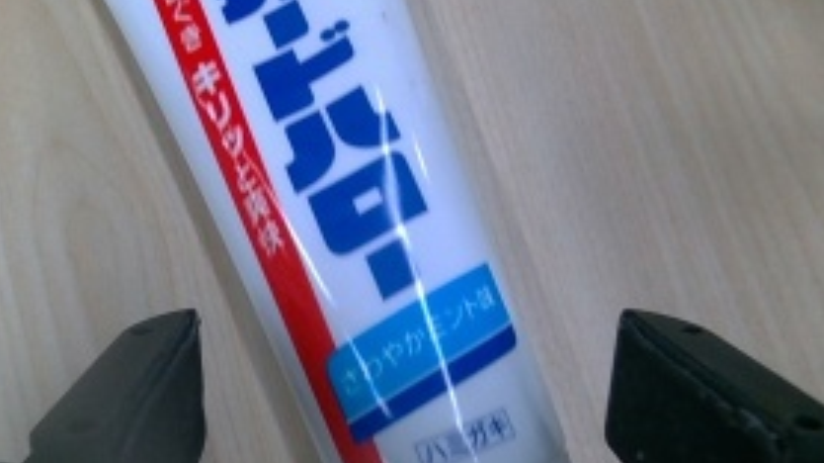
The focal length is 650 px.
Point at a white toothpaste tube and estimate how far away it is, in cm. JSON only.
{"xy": [274, 43], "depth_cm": 11.0}
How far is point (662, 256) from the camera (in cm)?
14.1
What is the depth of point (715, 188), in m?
0.14
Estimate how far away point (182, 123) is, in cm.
11.5
